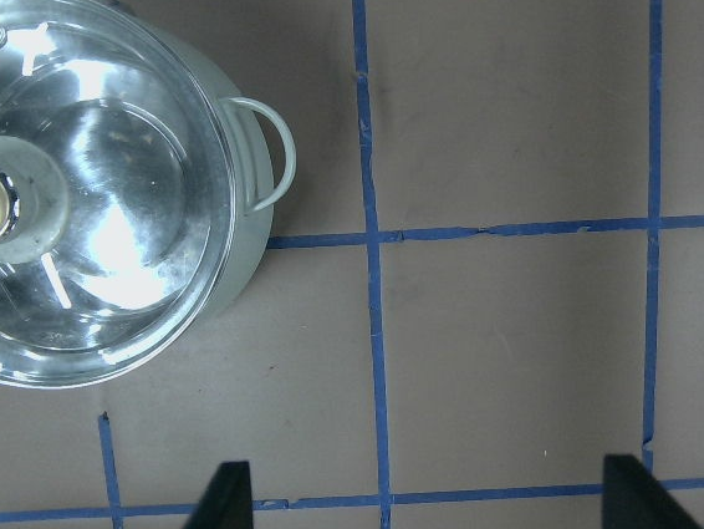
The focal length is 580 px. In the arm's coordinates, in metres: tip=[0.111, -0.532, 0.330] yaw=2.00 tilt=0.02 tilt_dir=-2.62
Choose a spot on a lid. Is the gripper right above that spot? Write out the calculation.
Lid: pixel (108, 192)
Where the gripper would land: (396, 292)
Gap right in the image ≈ -0.215 m
Gap up in the image ≈ 0.091 m
Image right, in the arm's axes = (cos(yaw), sin(yaw)) = (cos(2.00), sin(2.00)) = (-0.416, 0.909)
Image up, in the arm's axes = (-sin(yaw), cos(yaw)) = (-0.909, -0.416)
Move = gap right × image right + gap up × image up = -0.215 × (-0.416, 0.909) + 0.091 × (-0.909, -0.416) = (0.007, -0.233) m
Target = tip + move = (0.111, -0.532) + (0.007, -0.233) = (0.118, -0.765) m
Length of the move = √(0.007² + (-0.233)²) = 0.233 m
Lined up (within 0.02 m)? 0.233 ≥ 0.02, so no
